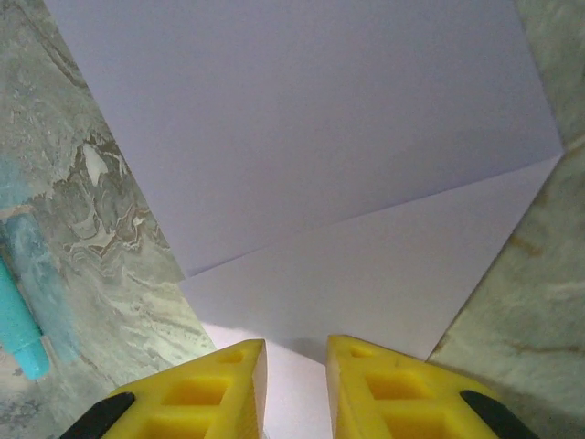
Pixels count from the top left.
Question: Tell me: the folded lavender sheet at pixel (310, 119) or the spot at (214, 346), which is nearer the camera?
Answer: folded lavender sheet at pixel (310, 119)

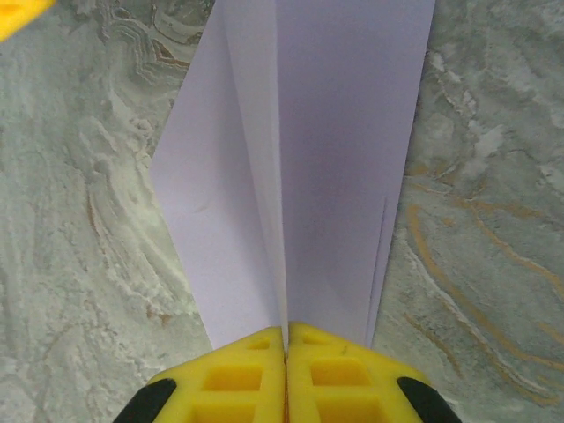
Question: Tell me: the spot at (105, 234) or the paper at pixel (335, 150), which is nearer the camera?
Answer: paper at pixel (335, 150)

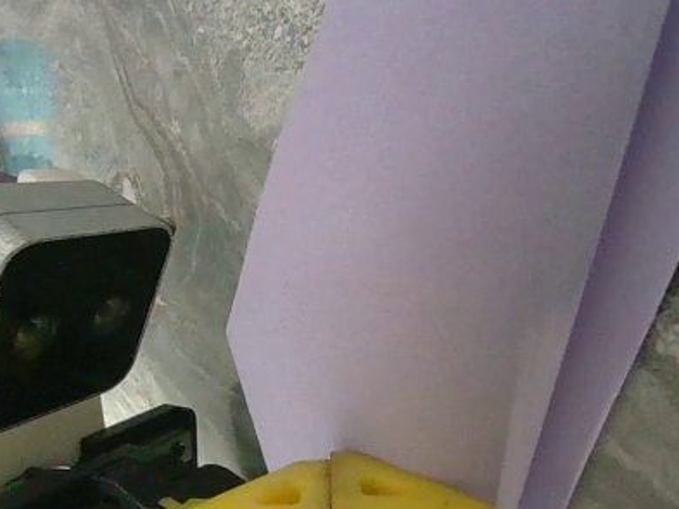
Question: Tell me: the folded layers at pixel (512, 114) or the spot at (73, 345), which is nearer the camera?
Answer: folded layers at pixel (512, 114)

